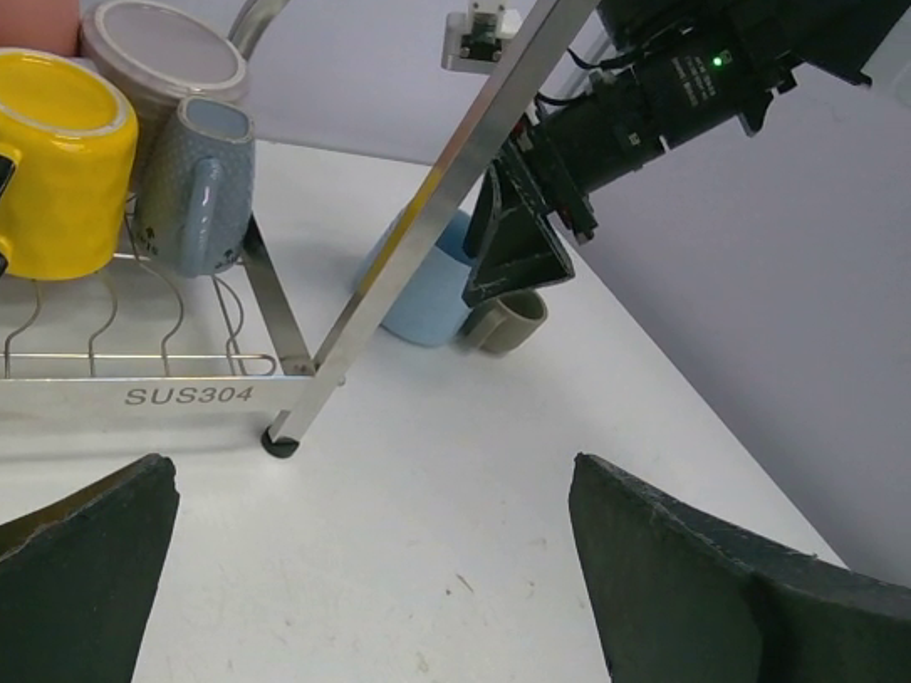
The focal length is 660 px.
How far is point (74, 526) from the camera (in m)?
0.10
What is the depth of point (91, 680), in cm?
10.5
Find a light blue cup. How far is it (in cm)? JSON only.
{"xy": [428, 314], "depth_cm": 53.3}
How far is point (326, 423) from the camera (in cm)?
44.9
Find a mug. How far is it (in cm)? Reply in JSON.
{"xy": [41, 133], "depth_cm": 29.5}
